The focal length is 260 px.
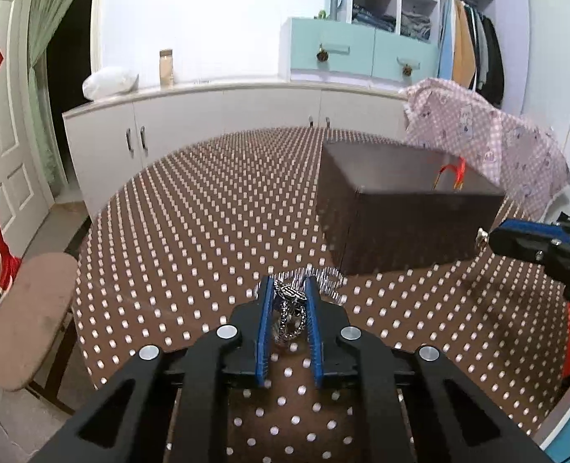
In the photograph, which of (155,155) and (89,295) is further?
(155,155)

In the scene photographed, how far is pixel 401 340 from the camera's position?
0.13 metres

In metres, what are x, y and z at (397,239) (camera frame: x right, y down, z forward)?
(0.071, 0.005, 0.150)

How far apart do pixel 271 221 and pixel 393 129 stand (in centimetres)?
100.2

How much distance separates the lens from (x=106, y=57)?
934 millimetres

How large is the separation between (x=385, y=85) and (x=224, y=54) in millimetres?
824

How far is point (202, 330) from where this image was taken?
0.13 m

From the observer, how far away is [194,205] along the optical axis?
238mm

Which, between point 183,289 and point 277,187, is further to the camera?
point 277,187

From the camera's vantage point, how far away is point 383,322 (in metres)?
0.14

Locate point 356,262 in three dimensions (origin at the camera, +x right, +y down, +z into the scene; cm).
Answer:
(4.6, 2.0, 15.9)

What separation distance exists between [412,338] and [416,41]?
1267mm

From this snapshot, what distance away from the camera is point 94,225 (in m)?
0.20

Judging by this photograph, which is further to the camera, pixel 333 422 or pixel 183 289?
pixel 183 289

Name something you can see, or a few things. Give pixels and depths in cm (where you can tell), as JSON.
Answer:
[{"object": "silver chain necklace", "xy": [290, 317]}, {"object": "stool", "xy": [23, 317]}, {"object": "box", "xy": [391, 230], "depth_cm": 14.4}]

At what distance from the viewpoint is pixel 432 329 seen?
0.13 m

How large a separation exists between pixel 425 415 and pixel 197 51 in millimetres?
1487

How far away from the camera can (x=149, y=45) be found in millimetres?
961
